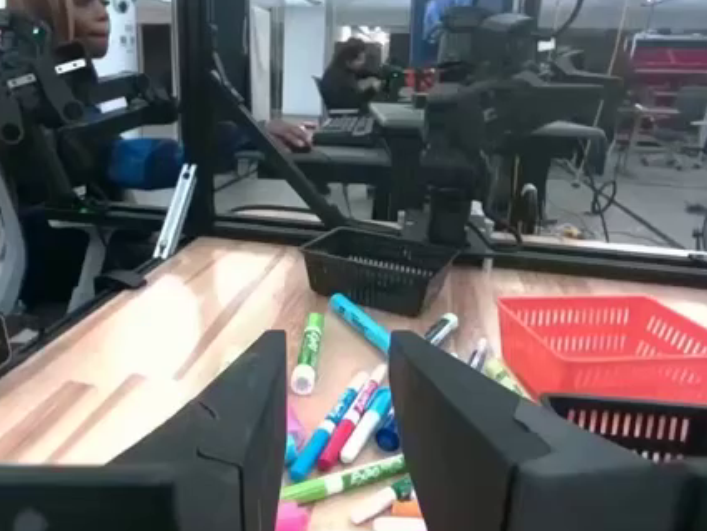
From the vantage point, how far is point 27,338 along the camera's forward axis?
1.496 feet

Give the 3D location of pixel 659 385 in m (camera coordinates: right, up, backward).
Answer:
(0.223, -0.088, -0.428)

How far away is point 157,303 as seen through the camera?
562 millimetres

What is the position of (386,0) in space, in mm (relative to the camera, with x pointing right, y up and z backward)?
(212, 1762, -3623)

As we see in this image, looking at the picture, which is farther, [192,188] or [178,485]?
[192,188]

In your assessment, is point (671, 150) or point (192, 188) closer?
point (192, 188)

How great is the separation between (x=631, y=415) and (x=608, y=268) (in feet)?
1.386

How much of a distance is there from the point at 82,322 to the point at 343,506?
33.0 cm

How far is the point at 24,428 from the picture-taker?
0.353 m

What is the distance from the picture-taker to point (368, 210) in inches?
48.13

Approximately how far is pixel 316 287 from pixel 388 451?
27.9cm

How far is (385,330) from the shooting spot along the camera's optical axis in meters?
0.520

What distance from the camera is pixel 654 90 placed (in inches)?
158.96

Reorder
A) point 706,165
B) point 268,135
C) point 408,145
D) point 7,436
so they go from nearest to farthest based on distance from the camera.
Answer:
point 7,436
point 268,135
point 408,145
point 706,165

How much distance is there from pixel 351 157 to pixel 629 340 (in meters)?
0.781

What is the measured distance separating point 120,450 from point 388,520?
0.584 ft

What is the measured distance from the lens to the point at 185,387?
0.423 metres

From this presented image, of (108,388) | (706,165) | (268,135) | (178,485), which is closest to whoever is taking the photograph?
(178,485)

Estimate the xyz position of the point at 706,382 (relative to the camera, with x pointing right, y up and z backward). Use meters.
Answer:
(0.258, -0.086, -0.433)

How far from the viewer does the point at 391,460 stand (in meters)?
0.354

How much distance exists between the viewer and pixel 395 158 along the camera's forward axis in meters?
1.184

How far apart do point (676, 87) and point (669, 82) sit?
0.181 ft

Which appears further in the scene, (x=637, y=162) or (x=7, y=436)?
(x=637, y=162)
